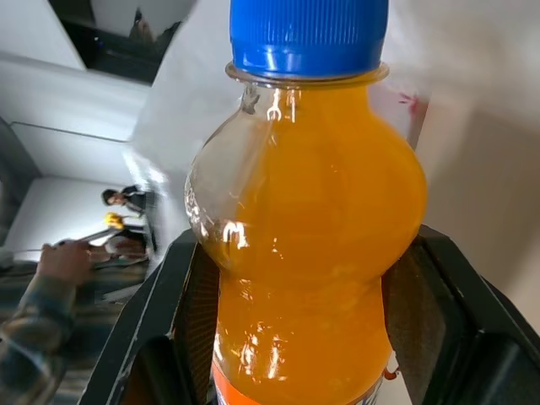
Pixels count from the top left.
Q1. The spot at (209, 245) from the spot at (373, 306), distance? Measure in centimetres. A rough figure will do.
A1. 4 centimetres

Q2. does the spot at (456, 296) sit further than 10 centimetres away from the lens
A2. no

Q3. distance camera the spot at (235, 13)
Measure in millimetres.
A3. 61 millimetres

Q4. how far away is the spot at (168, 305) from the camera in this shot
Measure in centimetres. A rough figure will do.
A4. 6 centimetres

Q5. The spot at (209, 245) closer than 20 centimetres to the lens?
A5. yes

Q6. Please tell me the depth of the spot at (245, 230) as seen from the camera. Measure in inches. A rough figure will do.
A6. 3 inches

